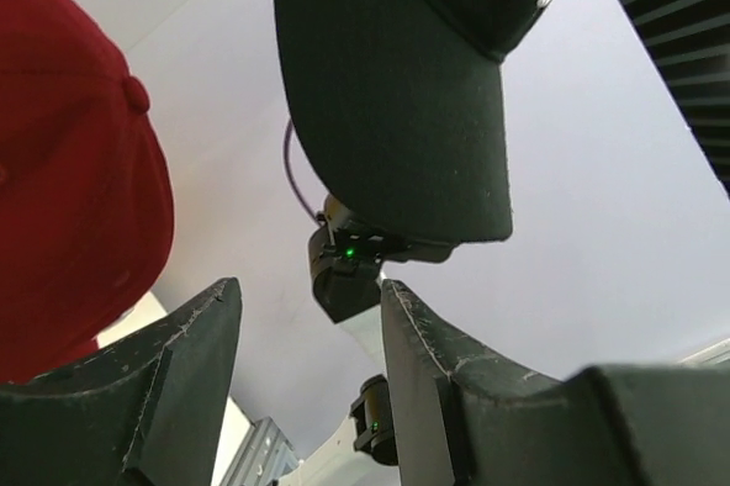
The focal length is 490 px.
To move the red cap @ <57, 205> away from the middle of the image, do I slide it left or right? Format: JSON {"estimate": "left"}
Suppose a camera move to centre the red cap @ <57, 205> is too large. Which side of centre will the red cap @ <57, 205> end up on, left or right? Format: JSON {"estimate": "right"}
